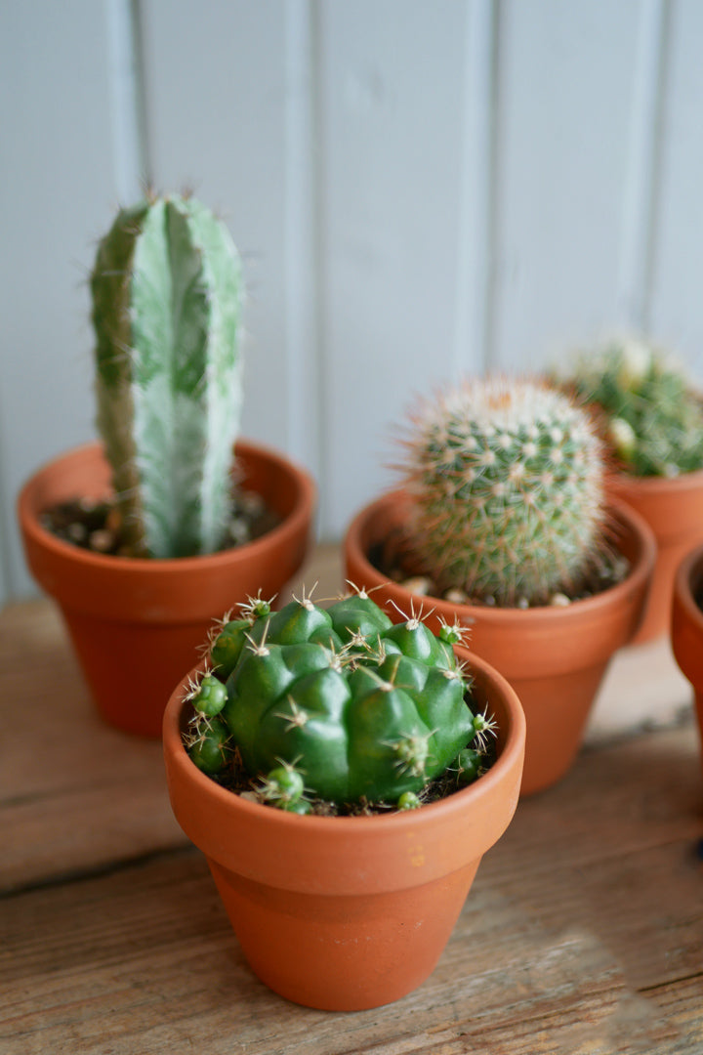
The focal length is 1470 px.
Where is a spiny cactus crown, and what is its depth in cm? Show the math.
Location: (170, 373)
Endpoints: (163, 199), (173, 554)
Size in the image = sqrt((173 - 163)^2 + (554 - 199)^2) = 355 px
Actual size ≈ 8.6 cm
Distance = focal length * actual size / size in the image = 1470 * 8.6 / 355 = 35.6 cm
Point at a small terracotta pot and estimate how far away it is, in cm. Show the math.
Location: (347, 870)
Endpoints: (224, 899), (508, 822)
Size in the image = sqrt((508 - 224)^2 + (899 - 822)^2) = 294 px
Actual size ≈ 5.7 cm
Distance = focal length * actual size / size in the image = 1470 * 5.7 / 294 = 28.5 cm
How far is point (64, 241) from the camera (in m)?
0.42
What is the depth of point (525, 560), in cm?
35.0
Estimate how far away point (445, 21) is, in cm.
42.5
